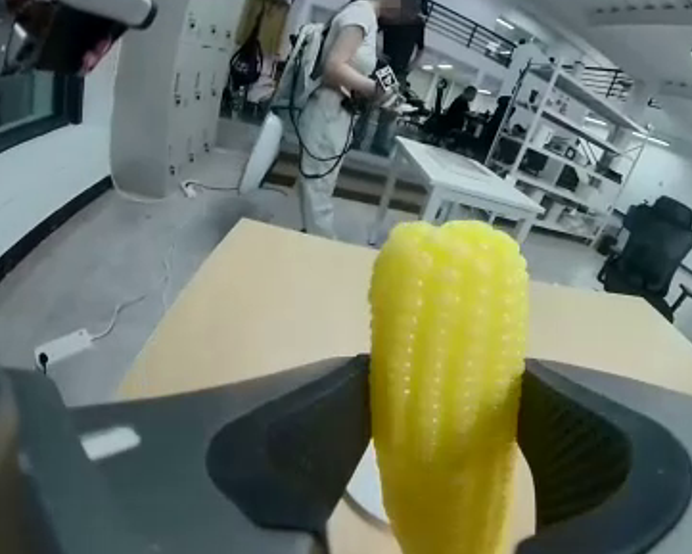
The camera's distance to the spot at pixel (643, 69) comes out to 1.72 m.
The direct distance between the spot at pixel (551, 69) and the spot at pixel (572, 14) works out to 0.87 m.
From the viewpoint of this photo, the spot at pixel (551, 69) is 1.85 m away.
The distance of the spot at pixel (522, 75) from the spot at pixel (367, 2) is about 2.45 m.
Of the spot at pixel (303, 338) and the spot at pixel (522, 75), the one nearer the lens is the spot at pixel (303, 338).
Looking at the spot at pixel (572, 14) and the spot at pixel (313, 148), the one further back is the spot at pixel (572, 14).
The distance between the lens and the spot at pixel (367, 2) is 0.90 m.
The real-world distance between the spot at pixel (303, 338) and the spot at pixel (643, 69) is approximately 4.75 m.
